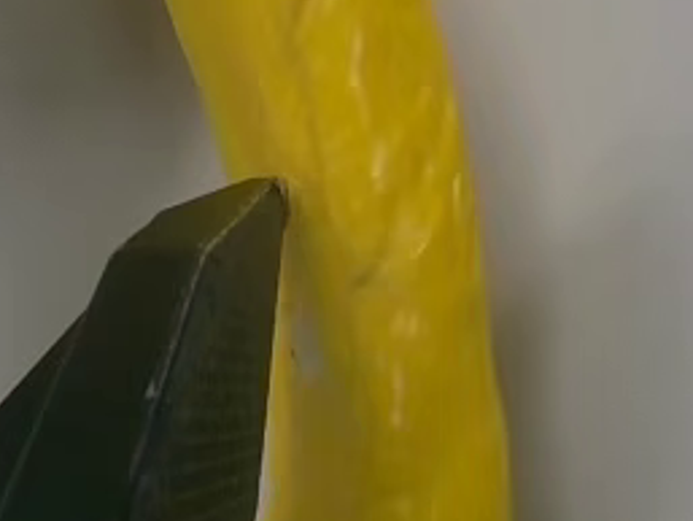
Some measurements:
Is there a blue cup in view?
No, there isn't.
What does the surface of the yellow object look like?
Shiny and slightly wrinkled
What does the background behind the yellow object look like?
A plain, blurry grey surface
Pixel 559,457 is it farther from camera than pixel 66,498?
yes
